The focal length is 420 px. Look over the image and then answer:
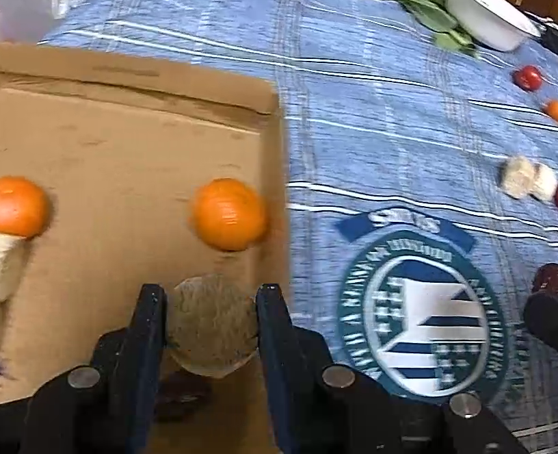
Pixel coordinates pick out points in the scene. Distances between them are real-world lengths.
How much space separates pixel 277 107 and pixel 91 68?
12.3 centimetres

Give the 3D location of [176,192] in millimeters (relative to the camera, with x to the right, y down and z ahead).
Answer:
(-57, -19, 227)

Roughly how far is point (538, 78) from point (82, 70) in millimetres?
492

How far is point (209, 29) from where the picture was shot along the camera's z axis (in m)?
0.329

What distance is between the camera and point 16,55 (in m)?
0.223

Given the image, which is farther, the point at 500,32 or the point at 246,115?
the point at 500,32

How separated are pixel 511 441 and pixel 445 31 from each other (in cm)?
51.0

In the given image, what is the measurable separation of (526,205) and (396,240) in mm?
143

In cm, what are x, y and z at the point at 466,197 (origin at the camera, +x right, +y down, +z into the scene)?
(13.9, -1.9, 28.9)

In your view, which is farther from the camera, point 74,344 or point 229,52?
point 229,52

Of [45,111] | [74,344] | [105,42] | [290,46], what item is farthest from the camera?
[290,46]

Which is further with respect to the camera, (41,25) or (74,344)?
(41,25)

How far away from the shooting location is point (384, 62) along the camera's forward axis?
1.212ft

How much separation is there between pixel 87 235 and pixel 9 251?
0.049 meters

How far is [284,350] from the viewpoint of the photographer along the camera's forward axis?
0.304 ft

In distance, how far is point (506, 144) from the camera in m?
0.341

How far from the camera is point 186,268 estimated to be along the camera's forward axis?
20.1 centimetres

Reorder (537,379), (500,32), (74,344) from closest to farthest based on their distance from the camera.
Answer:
1. (74,344)
2. (537,379)
3. (500,32)

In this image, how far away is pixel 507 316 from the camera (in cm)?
23.5

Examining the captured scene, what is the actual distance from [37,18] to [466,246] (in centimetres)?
74.8

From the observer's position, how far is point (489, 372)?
21.0cm

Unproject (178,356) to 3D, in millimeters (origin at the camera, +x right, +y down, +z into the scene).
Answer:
(-27, 36, 111)

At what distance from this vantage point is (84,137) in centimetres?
23.3
